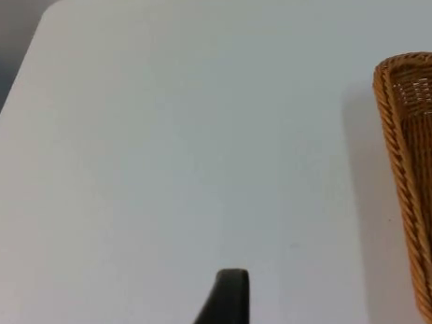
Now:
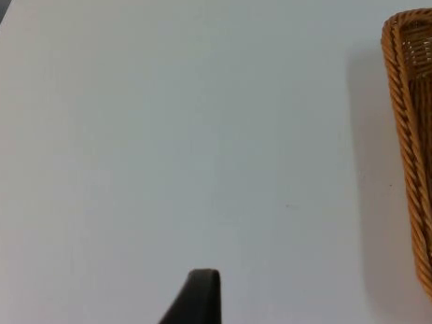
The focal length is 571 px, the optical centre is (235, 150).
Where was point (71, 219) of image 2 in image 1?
[88, 266]
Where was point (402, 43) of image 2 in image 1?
[393, 86]
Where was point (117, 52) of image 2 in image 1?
[125, 104]
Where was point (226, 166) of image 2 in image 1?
[232, 208]
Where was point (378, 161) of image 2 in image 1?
[376, 197]
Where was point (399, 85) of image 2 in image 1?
[392, 126]
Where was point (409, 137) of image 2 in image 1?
[403, 175]
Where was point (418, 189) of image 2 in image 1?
[414, 224]
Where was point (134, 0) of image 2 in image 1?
[139, 53]
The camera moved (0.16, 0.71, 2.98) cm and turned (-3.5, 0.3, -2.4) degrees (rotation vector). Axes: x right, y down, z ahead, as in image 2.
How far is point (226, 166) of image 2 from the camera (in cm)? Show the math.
Same point in image 1: (232, 208)
Lens distortion: small
Without the rotation = (232, 208) rotated by (3.5, -0.3, 2.4) degrees = (227, 173)
Shift in y = 173 - 166 = 7 px, too small to triangulate
Depth by eye ≈ 49.5 cm
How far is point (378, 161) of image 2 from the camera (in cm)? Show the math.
Same point in image 1: (376, 197)
Lens distortion: small
Without the rotation = (376, 197) rotated by (3.5, -0.3, 2.4) degrees = (371, 168)
Shift in x = 371 - 378 = -7 px, too small to triangulate
Depth by eye ≈ 49.3 cm
